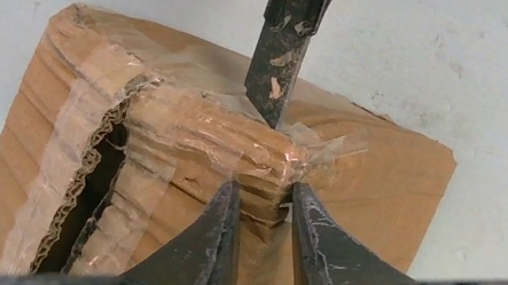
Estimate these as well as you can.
the knife blade located at (272,84) distance from fingertips:
3.5 centimetres
the box located at (365,185) from gripper fingertips:
5.5 centimetres
jaw tips to the slit located at (86,190) forward along the approach axis:
1.4 centimetres
